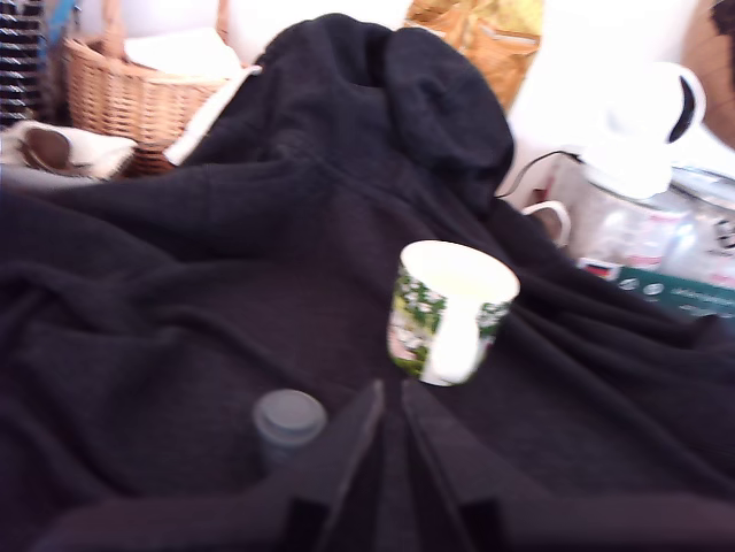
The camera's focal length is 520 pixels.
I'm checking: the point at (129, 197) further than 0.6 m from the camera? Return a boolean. false
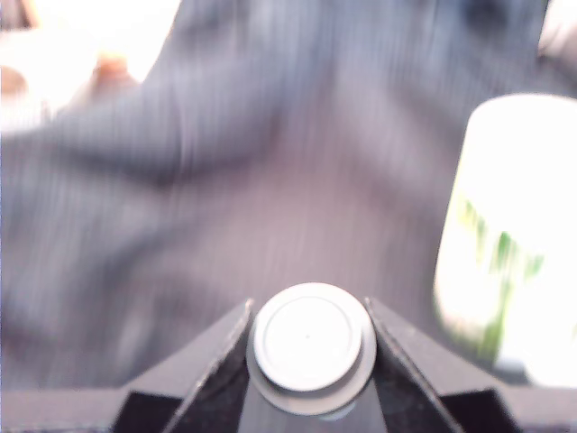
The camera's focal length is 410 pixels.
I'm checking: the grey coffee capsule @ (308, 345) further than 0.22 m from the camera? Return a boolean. false
